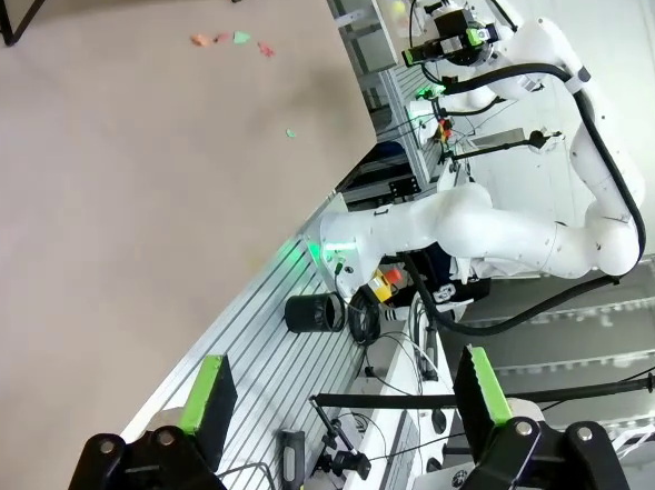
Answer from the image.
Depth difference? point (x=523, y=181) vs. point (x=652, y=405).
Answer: Approximately 1383 mm
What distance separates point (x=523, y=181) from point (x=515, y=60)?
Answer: Approximately 3244 mm
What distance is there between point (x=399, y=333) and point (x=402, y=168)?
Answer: Approximately 1305 mm
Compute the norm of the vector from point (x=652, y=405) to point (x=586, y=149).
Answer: Approximately 2749 mm
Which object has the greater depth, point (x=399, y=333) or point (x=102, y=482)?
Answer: Point (x=399, y=333)
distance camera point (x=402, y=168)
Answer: Approximately 2216 mm
